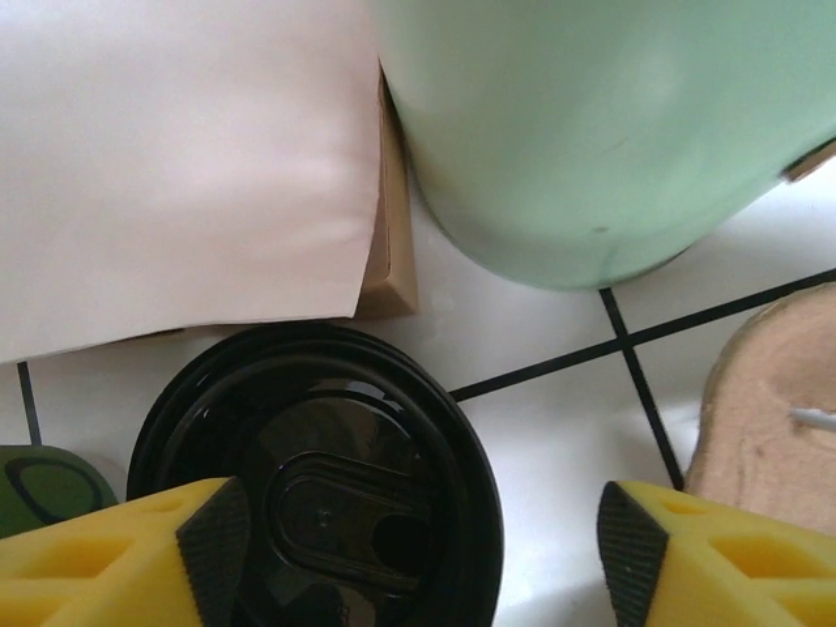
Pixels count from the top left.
What direction, left or right, puts the gripper in line with the black round plastic lid at x=358, y=460? Reply in plain English. To line up with the black round plastic lid at x=358, y=460, the gripper must shift left.
How much farther forward along the approach axis is the black round plastic lid at x=358, y=460 than the fingertips? Reply in plain English. The gripper's remaining advance to be level with the black round plastic lid at x=358, y=460 is 1.3 inches.
